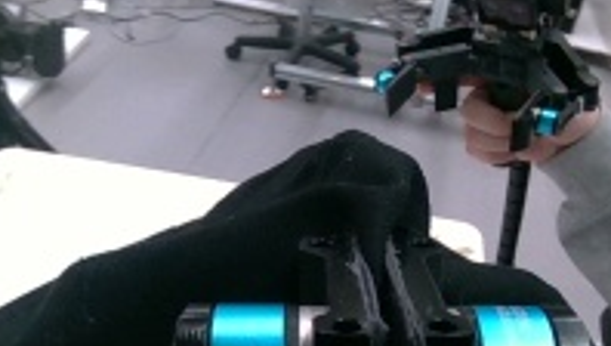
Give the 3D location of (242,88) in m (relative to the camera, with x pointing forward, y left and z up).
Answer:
(2.379, 0.220, 0.289)

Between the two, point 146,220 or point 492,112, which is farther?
point 146,220

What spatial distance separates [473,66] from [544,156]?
0.375 feet

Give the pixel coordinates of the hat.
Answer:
(371, 189)

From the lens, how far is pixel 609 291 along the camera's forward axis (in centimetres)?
56.8

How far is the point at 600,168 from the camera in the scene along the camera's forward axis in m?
0.54

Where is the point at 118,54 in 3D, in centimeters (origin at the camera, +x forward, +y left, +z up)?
(250.9, 68.4, 42.9)

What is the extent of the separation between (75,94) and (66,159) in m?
1.52

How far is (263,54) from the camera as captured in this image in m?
2.64

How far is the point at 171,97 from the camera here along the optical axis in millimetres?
2284

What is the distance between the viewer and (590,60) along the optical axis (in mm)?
2923

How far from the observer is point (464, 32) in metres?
0.50

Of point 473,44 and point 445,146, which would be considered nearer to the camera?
point 473,44

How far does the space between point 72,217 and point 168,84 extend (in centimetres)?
169.1

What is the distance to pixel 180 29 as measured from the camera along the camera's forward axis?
2763mm

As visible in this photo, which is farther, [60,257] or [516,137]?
[60,257]

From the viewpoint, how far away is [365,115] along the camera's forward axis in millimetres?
2314

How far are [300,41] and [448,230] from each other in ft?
6.10
